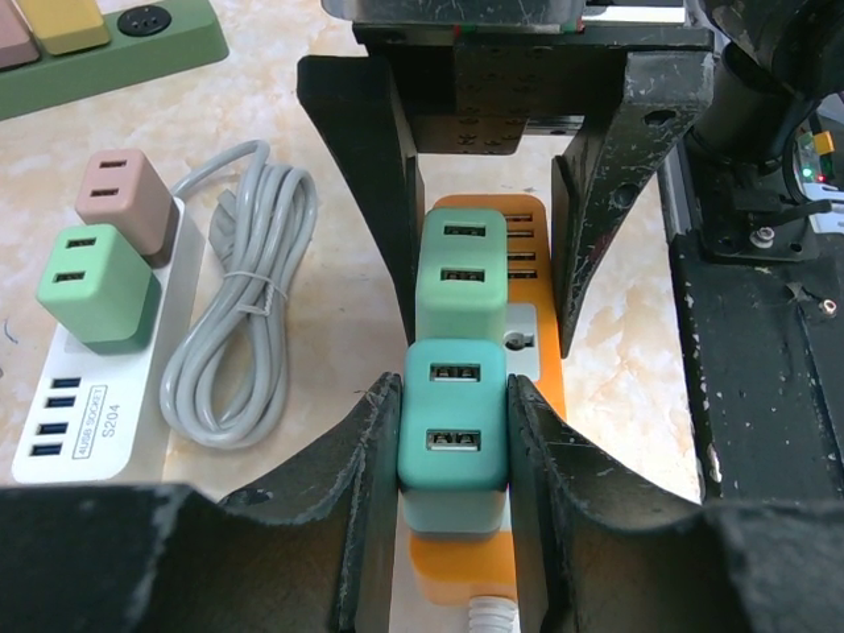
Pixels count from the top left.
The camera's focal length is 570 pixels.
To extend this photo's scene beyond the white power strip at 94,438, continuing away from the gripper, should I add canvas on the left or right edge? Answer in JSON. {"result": "left"}
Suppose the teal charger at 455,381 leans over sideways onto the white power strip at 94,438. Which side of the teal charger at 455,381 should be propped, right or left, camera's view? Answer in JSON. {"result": "left"}
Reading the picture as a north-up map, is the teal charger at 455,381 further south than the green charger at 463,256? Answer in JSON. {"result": "yes"}
